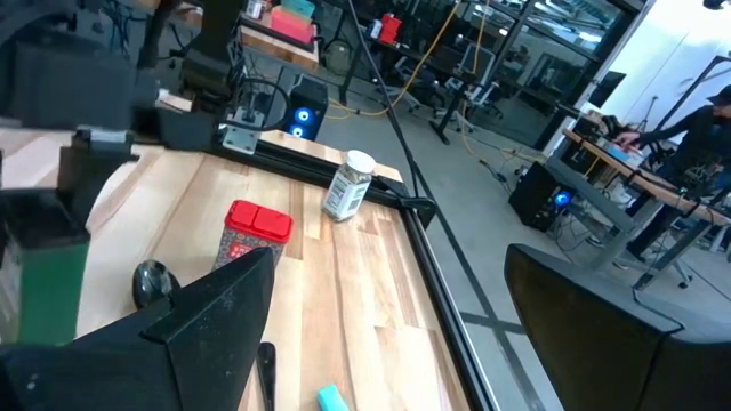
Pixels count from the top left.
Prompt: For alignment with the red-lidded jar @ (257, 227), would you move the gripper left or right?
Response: left

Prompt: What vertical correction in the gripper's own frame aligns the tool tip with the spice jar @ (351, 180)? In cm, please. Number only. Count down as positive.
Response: 10.7

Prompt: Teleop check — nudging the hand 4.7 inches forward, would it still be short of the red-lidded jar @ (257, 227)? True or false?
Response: True.

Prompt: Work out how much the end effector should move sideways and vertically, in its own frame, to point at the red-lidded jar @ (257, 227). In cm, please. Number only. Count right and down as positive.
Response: [-11.5, 9.5]

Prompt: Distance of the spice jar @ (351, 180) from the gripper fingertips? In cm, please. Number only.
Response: 44.6

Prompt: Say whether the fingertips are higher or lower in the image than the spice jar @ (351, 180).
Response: Lower.

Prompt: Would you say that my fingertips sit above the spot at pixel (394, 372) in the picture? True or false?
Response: True.

